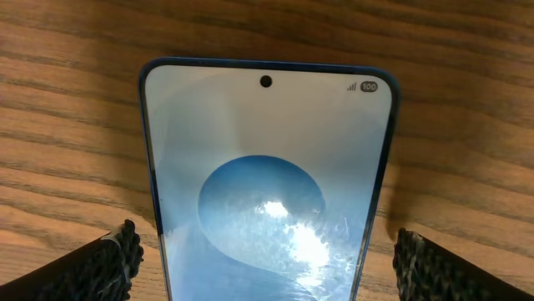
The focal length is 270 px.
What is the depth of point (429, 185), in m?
0.095
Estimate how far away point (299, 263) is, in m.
0.100
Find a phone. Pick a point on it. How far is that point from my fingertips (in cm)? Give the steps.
Where the fingertips would meet: at (266, 247), depth ≈ 9.5 cm
Phone: at (269, 130), depth ≈ 8.1 cm
Ahead = object depth − fingertip depth = 8.1 − 9.5 = -1.4 cm
Right of the fingertips ≈ 0.1 cm
Down from the fingertips ≈ -4.0 cm
Distance = √(ahead² + right² + down²) = √((-1.4)² + 0.1² + (-4.0)²) = 4.2 cm
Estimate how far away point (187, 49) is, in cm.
8.3
